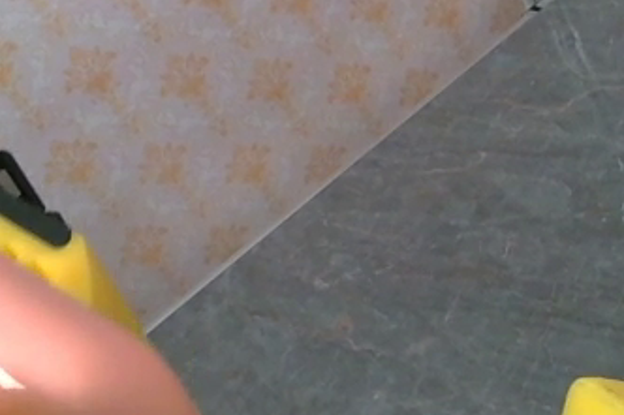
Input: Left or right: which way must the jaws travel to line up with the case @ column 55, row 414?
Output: Left
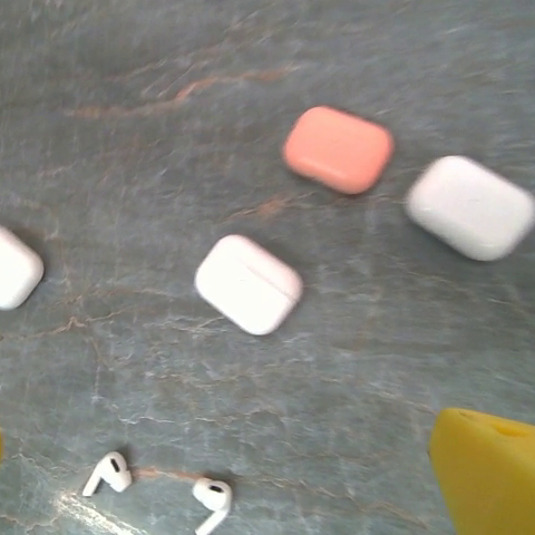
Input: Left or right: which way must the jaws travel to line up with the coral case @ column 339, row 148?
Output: Right
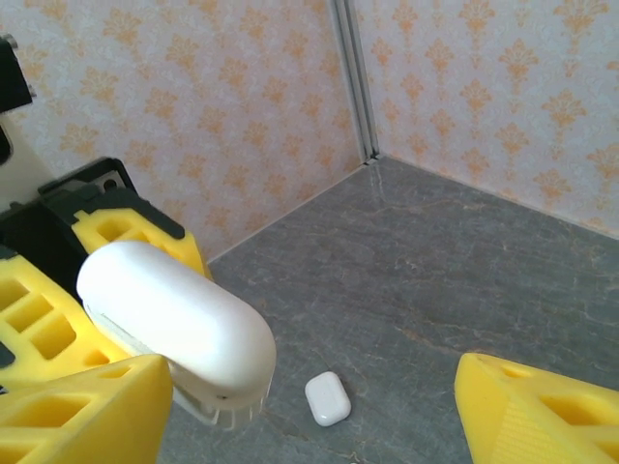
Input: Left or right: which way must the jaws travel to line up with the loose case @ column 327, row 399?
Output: Right
